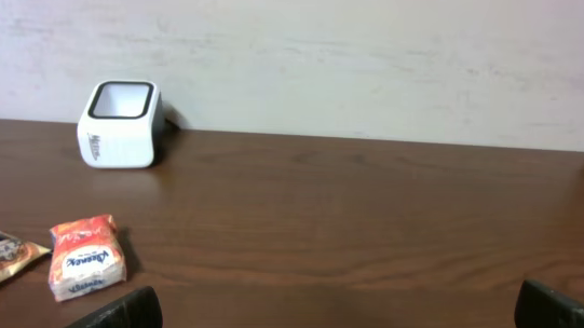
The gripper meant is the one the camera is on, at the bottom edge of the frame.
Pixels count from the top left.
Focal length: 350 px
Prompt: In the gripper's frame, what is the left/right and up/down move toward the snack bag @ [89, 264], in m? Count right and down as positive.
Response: -0.196, 0.100

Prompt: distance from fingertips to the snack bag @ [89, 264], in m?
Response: 0.270

